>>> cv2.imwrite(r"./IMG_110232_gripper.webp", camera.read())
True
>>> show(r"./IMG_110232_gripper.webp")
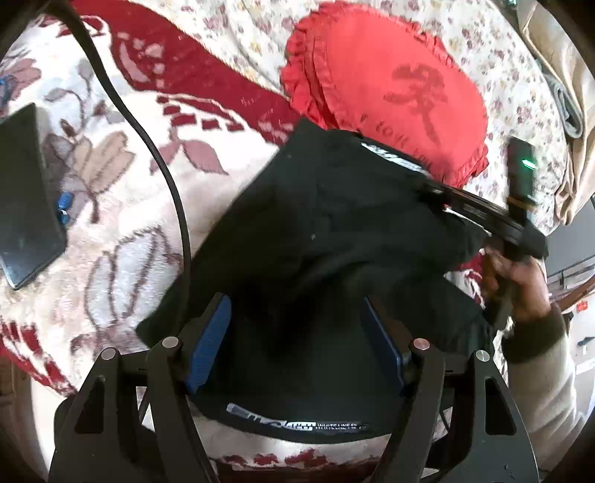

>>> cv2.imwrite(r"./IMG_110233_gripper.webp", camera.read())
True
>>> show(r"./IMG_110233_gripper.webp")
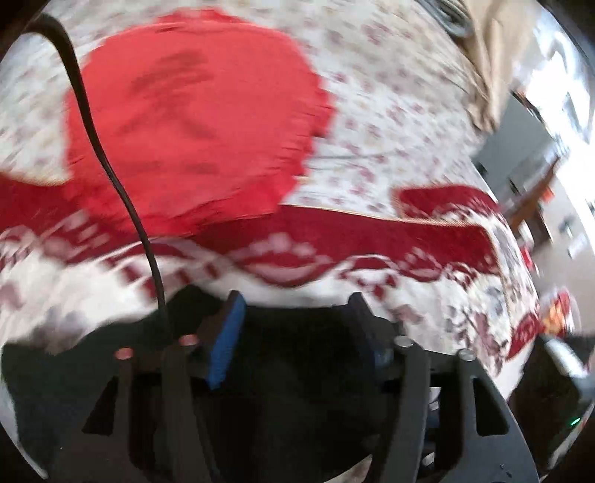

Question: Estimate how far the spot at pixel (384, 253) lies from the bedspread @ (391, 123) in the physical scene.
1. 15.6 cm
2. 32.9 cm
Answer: 2. 32.9 cm

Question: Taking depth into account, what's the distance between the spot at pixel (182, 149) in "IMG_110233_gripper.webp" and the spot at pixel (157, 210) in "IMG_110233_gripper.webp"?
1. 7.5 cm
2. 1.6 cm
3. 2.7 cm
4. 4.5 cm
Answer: 1. 7.5 cm

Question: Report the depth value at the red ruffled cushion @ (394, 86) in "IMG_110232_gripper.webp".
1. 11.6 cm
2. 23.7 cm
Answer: 2. 23.7 cm

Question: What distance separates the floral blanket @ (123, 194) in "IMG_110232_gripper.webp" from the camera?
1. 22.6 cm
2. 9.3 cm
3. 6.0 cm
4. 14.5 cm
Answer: 4. 14.5 cm

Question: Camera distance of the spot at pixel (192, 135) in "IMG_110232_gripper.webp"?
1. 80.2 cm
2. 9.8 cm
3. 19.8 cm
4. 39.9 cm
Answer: 3. 19.8 cm

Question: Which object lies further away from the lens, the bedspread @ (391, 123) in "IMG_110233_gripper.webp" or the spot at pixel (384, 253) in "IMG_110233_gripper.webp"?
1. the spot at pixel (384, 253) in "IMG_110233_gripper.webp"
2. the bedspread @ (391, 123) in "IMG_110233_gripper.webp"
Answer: 2. the bedspread @ (391, 123) in "IMG_110233_gripper.webp"

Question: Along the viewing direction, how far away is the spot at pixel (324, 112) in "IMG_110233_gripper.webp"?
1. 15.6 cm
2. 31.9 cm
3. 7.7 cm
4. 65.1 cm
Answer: 2. 31.9 cm

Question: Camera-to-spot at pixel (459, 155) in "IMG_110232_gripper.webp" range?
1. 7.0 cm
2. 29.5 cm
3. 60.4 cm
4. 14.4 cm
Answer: 2. 29.5 cm

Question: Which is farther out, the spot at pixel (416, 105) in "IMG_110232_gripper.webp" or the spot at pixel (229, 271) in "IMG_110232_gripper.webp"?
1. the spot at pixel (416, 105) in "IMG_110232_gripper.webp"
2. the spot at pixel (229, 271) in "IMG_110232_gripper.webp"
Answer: 1. the spot at pixel (416, 105) in "IMG_110232_gripper.webp"

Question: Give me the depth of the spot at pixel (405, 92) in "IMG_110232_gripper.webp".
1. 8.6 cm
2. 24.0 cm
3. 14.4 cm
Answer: 2. 24.0 cm

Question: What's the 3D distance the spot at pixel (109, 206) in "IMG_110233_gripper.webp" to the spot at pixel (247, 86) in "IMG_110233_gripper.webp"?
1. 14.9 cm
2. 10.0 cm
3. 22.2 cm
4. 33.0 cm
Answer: 3. 22.2 cm

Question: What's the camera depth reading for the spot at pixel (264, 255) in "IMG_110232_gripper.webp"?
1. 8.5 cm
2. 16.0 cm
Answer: 2. 16.0 cm

